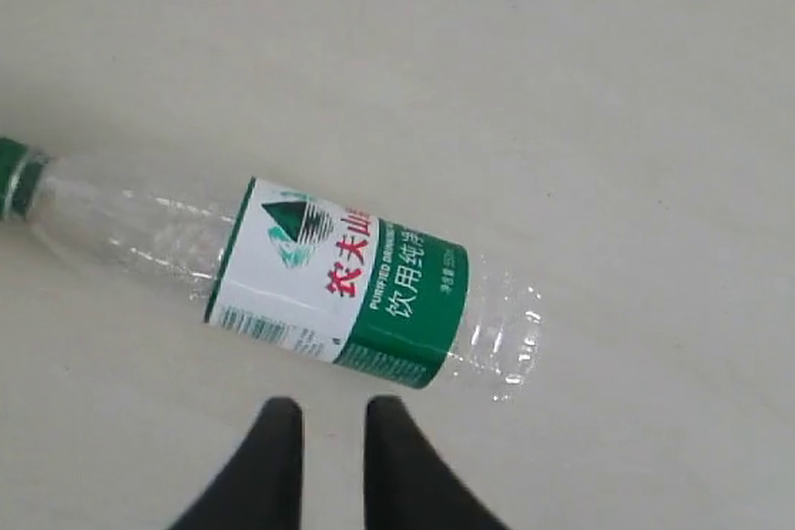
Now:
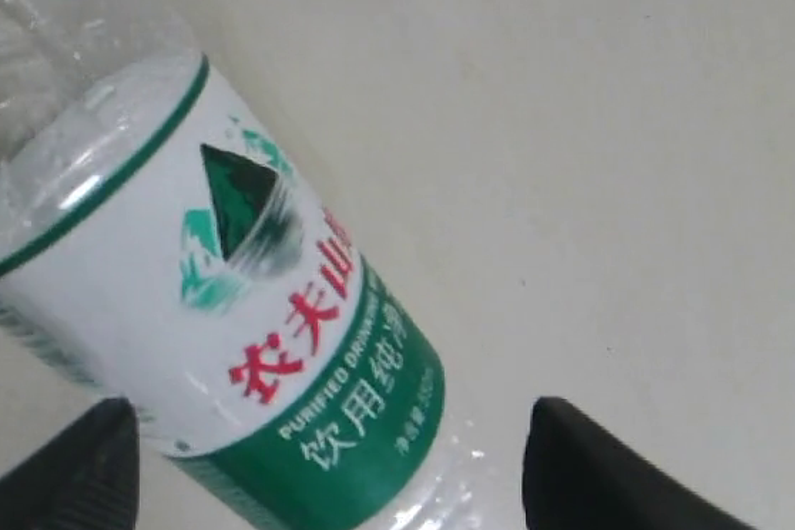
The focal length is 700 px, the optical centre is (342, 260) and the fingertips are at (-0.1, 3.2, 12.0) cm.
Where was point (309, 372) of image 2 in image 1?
[366, 272]
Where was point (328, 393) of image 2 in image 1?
[382, 278]
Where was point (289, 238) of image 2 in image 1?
[323, 222]
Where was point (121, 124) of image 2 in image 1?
[224, 218]
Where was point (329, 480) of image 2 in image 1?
[415, 322]
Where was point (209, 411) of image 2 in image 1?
[333, 314]
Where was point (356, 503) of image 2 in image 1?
[442, 330]
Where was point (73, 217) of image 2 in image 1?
[225, 256]
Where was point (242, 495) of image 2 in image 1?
[383, 356]
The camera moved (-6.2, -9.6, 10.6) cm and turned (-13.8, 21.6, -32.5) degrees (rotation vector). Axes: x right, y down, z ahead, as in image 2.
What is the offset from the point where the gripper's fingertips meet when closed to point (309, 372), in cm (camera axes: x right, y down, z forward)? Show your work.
Match in image 1: (366, 272)
Lens distortion: small
Corrected for the turn = (366, 272) rotated by (13.8, -21.6, 32.5) degrees = (142, 38)
Shift in y = 38 - 372 = -334 px
Pixels from centre = 38 - 260 = -222 px
Depth = (focal length * move down - pixels from centre * move ahead) / shift = (700 * (-9.6) - (-222) * 10.6) / (-334) = (-6720 - (-2353.2)) / (-334) = -4366.8 / (-334) = 13.1 cm
Right of the camera = (x - centre x) * depth / focal length = (309 - 342) * 13.1 / 700 = -0.6 cm
Down from the camera = (y - centre y) * depth / focal length = (372 - 260) * 13.1 / 700 = 2.1 cm
Offset = (right, down, depth) - fingertips = (-0.6, 2.1, 13.1) - (-0.1, 3.2, 12.0) = (-0.5, -1.1, 1.1) cm
Between the fingers? maybe
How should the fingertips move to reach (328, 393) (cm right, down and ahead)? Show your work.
Match in image 1: (382, 278)
Lens distortion: small
Corrected for the turn = (382, 278) rotated by (13.8, -21.6, 32.5) degrees = (154, 53)
Shift in y = 53 - 393 = -340 px
Pixels from centre = 53 - 260 = -207 px
Depth = (focal length * move down - pixels from centre * move ahead) / shift = (700 * (-9.6) - (-207) * 10.6) / (-340) = (-6720 - (-2194.2)) / (-340) = -4525.8 / (-340) = 13.3 cm
Right of the camera = (x - centre x) * depth / focal length = (328 - 342) * 13.3 / 700 = -0.3 cm
Down from the camera = (y - centre y) * depth / focal length = (393 - 260) * 13.3 / 700 = 2.5 cm
Offset = (right, down, depth) - fingertips = (-0.3, 2.5, 13.3) - (-0.1, 3.2, 12.0) = (-0.2, -0.7, 1.3) cm
Between the fingers? maybe
